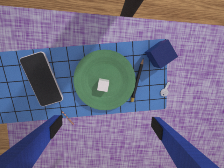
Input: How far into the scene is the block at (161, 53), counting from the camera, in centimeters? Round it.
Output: 31 centimeters
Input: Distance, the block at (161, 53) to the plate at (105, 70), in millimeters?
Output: 150 millimeters
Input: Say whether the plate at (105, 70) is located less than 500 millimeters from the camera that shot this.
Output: Yes
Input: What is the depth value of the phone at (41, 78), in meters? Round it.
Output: 0.36 meters
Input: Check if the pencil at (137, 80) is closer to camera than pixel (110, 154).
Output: Yes
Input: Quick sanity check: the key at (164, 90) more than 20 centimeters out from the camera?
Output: Yes
